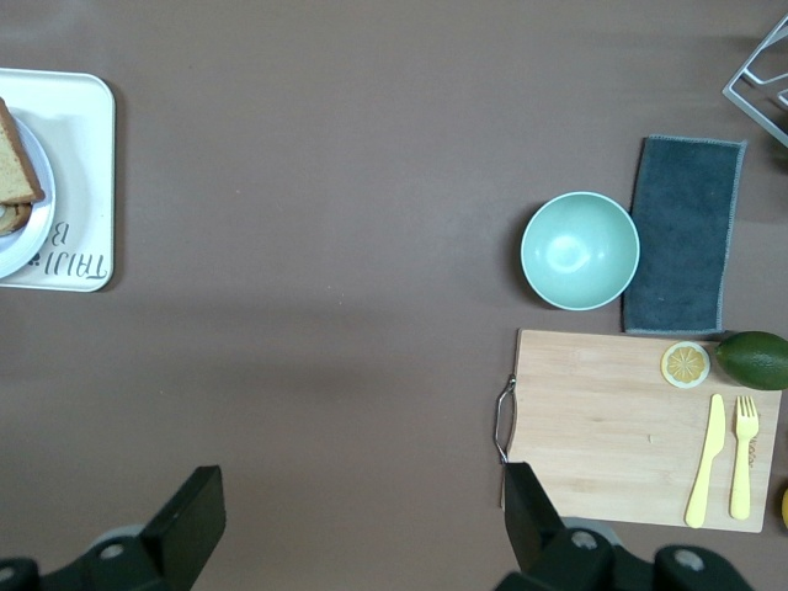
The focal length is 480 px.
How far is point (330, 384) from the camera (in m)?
0.607
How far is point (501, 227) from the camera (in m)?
0.585
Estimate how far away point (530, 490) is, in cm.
12.7
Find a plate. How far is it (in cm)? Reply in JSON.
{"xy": [20, 245], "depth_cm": 59.9}
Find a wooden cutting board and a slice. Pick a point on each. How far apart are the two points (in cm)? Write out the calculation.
Wooden cutting board: at (608, 436), depth ≈ 59.3 cm
Slice: at (685, 366), depth ≈ 58.1 cm
Difference in the image plane ≈ 12.6 cm
Depth difference = 59.3 − 58.1 = 1.2 cm
Total distance = √(difference in the image plane² + depth difference²) = √(12.6² + 1.2²) = 12.7 cm
